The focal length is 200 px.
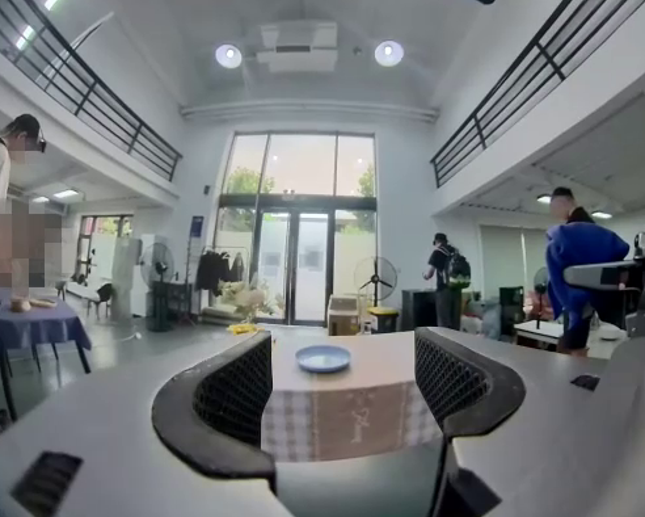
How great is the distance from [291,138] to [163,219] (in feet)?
11.637

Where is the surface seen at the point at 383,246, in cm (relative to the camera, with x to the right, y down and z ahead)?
(119.6, -23.4, 378.9)

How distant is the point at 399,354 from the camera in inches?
34.38

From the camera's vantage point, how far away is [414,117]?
3.655 m

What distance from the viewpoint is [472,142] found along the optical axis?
2.444 meters

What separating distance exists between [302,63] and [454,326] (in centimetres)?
530.5

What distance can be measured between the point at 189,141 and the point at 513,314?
27.766 ft

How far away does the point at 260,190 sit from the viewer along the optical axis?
4181mm

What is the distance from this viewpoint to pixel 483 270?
3656mm

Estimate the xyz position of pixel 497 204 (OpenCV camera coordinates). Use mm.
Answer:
(3919, -1143, 3381)

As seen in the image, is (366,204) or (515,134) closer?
(515,134)

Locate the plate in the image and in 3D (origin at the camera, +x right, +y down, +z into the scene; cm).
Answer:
(323, 358), at (-0.3, 45.5, 86.8)

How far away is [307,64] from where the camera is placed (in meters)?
2.924

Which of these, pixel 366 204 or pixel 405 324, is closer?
pixel 405 324

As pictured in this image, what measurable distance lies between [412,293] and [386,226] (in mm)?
1474

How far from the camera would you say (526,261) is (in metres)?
3.613

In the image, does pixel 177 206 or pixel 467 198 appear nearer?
pixel 467 198

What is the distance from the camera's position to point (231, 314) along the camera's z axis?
3.792 metres
